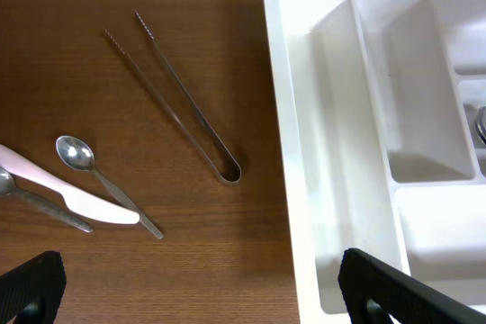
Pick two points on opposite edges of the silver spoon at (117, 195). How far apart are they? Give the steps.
True span ≈ 13.9 cm
Edge pixels: (59, 137), (160, 239)
Apparent span = √((160 − 59)² + (239 − 137)²) = 144 px
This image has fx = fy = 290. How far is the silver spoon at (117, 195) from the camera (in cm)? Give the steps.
Distance from the camera = focal length × true span / apparent span = 290 × 13.9 / 144 = 28.0 cm
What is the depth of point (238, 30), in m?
0.34
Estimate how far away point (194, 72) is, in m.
0.33
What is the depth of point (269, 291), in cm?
27.6
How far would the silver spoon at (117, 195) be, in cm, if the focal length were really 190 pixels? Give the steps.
Distance from the camera = focal length × true span / apparent span = 190 × 13.9 / 144 = 18.3 cm
